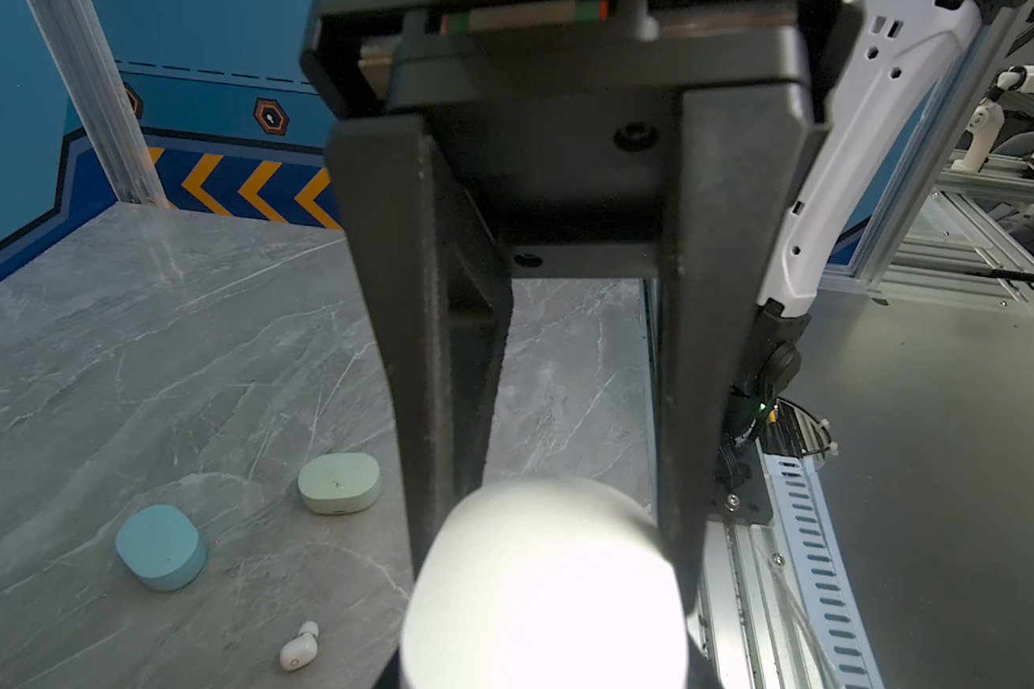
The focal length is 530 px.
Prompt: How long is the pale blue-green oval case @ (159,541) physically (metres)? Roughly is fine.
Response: 0.06 metres end to end.

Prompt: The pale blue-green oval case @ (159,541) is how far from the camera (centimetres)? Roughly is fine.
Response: The pale blue-green oval case @ (159,541) sits about 36 centimetres away.

